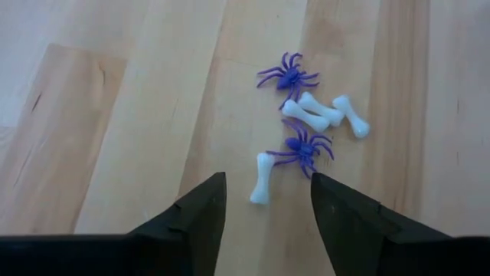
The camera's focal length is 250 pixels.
How far are the gripper fingertips from the small white bone at pixel <361, 127>? Answer in centimetres.
=> 5.9 cm
Gripper-to-spider at pixel <303, 146> alignment offset, please. Answer in centimetres.
=> 1.9 cm right, 0.8 cm up
How far forward along the gripper's axis does the spider at pixel <303, 146> sit relative to the gripper's fingertips? Answer in centimetres.
=> 2.3 cm
